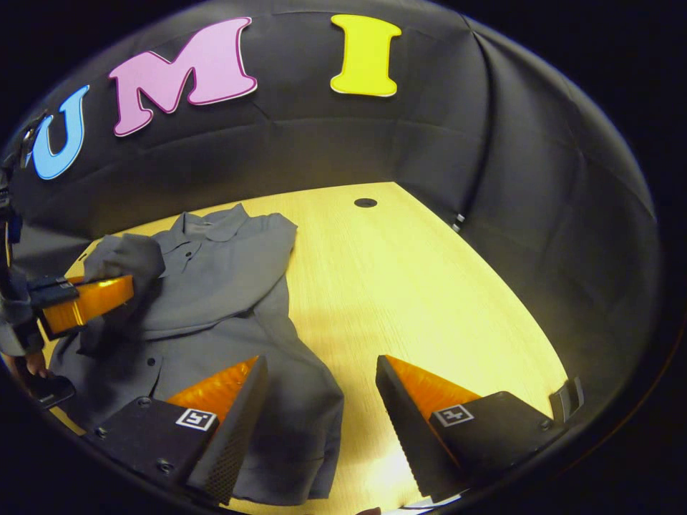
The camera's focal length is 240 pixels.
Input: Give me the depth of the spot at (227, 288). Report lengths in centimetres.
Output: 26.5 centimetres
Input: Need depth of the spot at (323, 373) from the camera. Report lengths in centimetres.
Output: 20.2 centimetres
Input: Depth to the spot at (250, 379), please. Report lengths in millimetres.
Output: 100 millimetres
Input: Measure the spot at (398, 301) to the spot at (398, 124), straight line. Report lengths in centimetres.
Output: 54.2 centimetres
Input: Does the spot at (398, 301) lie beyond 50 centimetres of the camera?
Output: No
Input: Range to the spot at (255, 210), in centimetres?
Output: 53.6 centimetres
